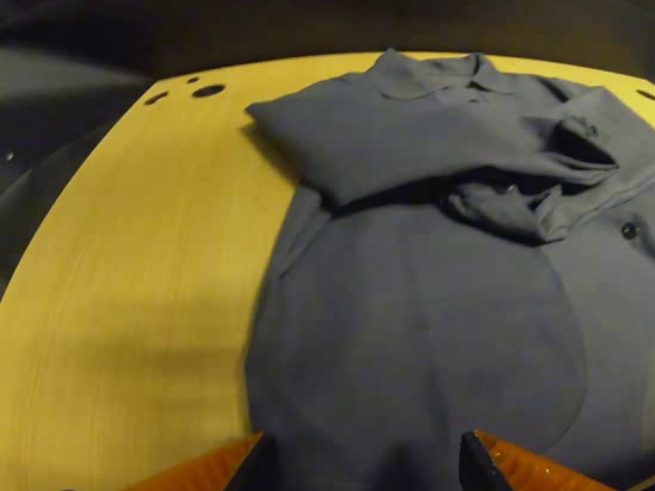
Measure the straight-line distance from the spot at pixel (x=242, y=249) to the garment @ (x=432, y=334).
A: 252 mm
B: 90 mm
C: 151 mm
C: 151 mm
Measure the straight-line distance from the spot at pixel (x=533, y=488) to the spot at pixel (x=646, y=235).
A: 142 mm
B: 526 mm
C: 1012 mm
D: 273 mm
D: 273 mm
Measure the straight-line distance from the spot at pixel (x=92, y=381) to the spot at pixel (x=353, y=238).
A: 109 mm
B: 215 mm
B: 215 mm
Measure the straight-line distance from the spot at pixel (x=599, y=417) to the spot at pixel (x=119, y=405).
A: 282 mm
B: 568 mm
A: 282 mm
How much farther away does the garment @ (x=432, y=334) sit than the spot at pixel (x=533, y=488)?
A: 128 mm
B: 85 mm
A: 128 mm
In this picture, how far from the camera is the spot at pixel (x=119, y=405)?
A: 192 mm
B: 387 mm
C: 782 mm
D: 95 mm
A: 192 mm
